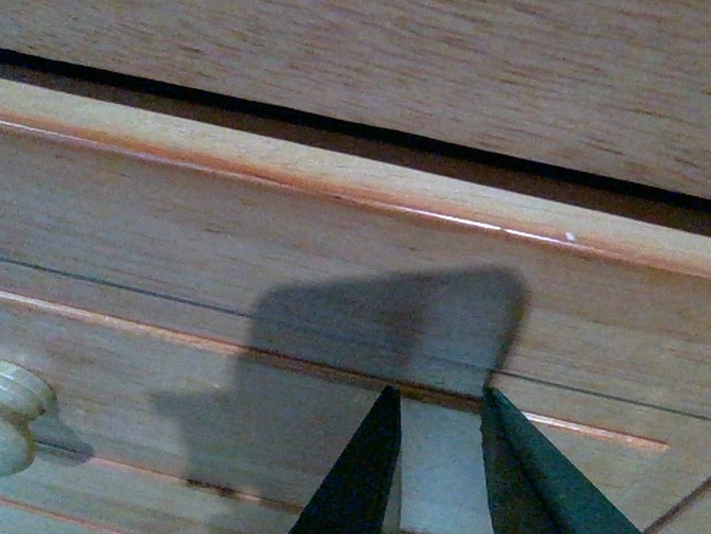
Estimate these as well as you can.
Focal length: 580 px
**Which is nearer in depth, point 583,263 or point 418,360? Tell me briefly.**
In the comparison between point 583,263 and point 418,360, the closer to the camera is point 583,263.

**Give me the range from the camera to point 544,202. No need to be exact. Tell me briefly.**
Measured from the camera, point 544,202 is 7 cm away.

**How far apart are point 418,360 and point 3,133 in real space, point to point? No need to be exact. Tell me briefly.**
The distance of point 418,360 from point 3,133 is about 6 cm.

